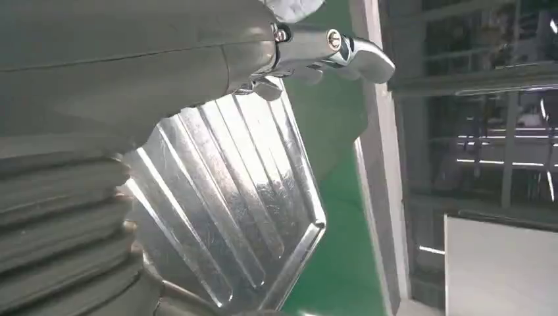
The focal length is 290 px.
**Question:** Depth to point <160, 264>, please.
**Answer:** That's 25.3 cm.

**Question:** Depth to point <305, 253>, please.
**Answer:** That's 48.7 cm.

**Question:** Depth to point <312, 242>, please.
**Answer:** That's 50.4 cm.

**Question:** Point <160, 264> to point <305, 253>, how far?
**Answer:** I get 28.7 cm.

